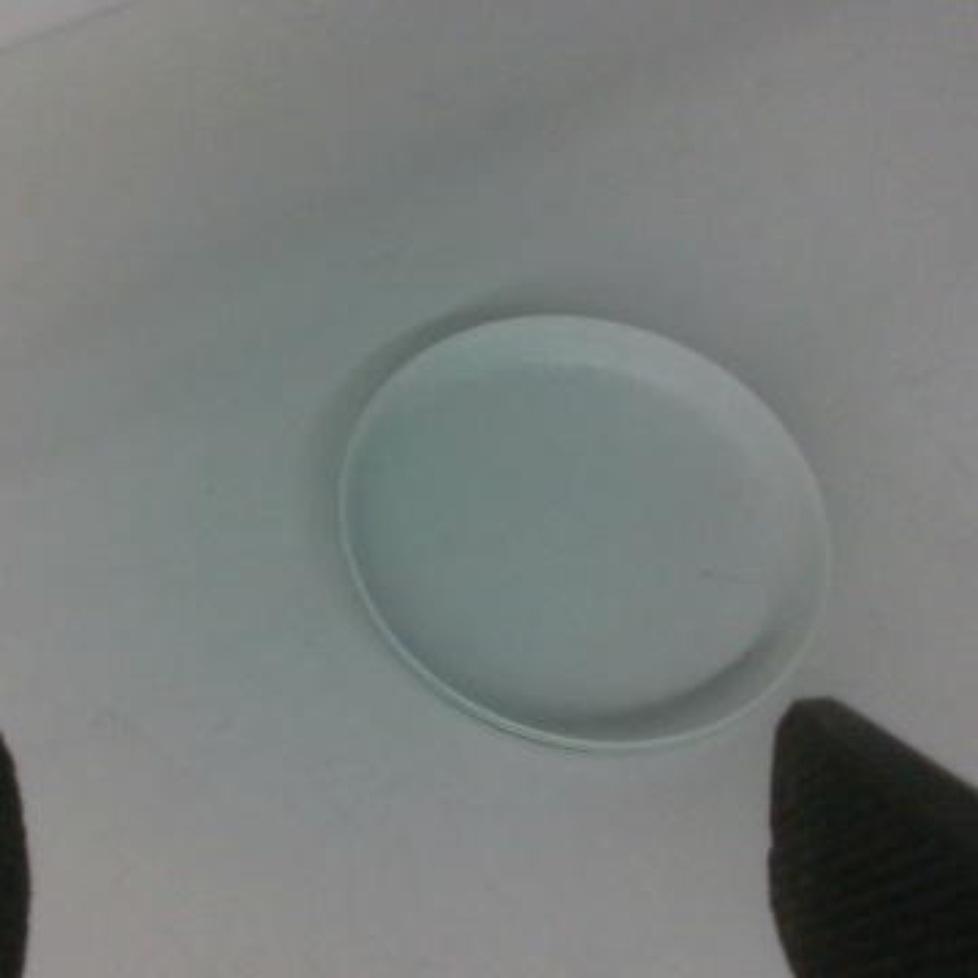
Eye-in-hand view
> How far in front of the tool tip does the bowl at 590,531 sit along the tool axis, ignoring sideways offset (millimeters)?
351 mm or so.
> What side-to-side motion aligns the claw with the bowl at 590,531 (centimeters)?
Just about 8.5 cm right.
